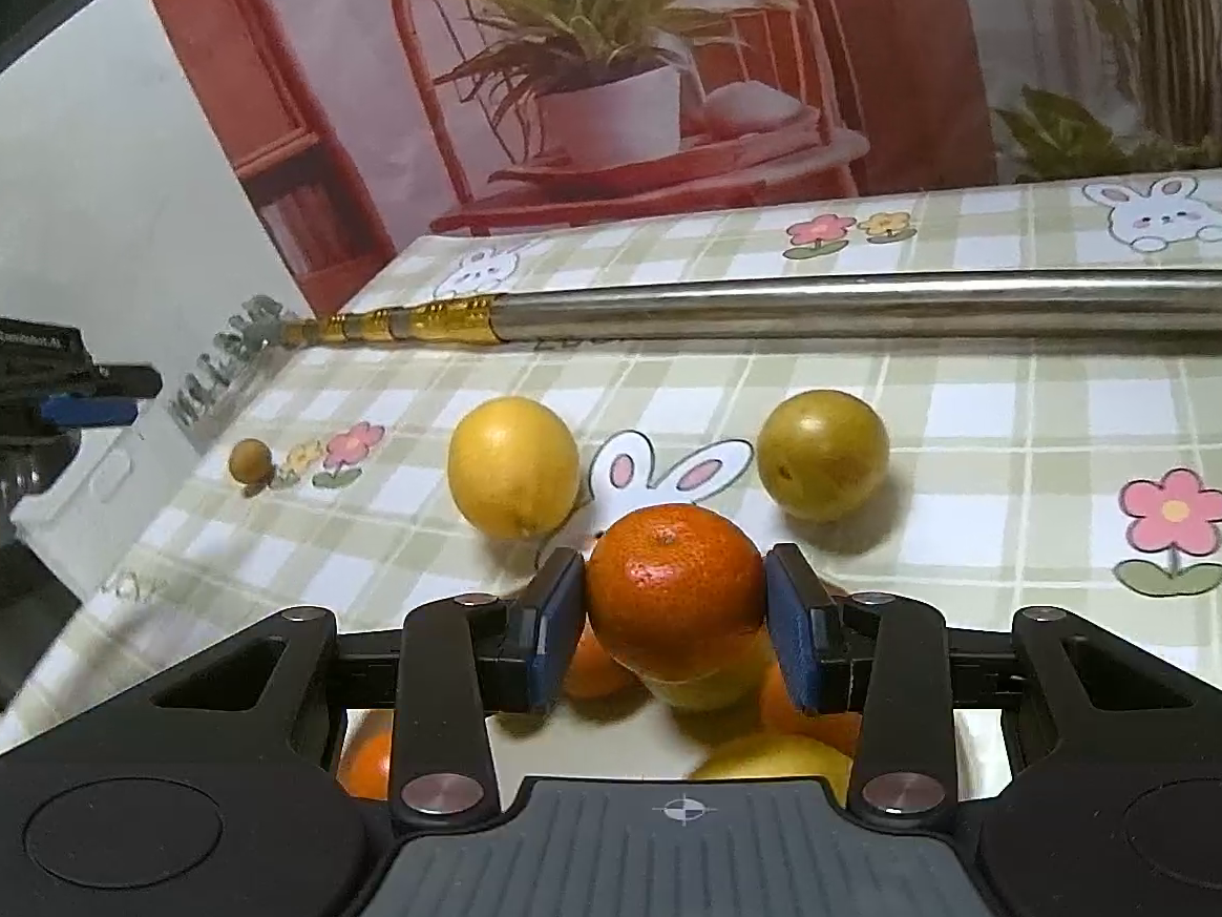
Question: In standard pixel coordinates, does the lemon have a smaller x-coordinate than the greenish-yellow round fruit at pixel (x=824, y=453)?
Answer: yes

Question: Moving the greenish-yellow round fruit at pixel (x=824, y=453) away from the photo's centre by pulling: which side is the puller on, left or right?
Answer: right

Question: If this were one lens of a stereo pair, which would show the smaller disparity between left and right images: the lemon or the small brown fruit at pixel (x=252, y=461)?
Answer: the small brown fruit

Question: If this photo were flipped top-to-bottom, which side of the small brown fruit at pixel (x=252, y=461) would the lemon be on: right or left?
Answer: right

